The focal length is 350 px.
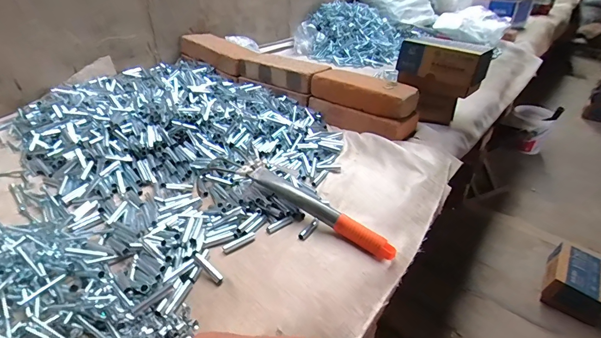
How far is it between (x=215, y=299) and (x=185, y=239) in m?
0.09

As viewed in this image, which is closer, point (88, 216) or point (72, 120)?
point (88, 216)

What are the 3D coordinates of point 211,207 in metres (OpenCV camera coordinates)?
(-0.136, 0.059, 0.527)

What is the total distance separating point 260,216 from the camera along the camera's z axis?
507mm

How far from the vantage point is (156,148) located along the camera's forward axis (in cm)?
64.1

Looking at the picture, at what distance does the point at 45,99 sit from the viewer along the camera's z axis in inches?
30.31

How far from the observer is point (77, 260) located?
41.8cm

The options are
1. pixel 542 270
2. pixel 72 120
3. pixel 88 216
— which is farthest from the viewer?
pixel 542 270

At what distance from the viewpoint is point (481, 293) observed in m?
1.05

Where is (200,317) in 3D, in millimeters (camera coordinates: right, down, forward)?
(-106, 159, 369)

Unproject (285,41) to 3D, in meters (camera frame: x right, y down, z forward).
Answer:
(-0.059, -0.497, 1.352)

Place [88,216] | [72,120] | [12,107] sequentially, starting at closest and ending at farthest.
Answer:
[88,216], [72,120], [12,107]

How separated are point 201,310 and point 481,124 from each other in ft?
3.03

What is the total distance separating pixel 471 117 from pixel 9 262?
990mm

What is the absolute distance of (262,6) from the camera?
4.076ft

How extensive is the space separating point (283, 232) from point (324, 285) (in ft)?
0.35

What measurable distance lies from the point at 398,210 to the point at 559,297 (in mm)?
803

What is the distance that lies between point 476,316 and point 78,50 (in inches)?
49.64

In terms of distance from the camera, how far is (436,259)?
1106mm

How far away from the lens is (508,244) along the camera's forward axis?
49.22 inches

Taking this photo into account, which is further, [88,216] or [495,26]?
[495,26]

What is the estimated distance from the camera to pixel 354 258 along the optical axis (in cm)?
45.0

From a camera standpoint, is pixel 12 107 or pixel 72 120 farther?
pixel 12 107
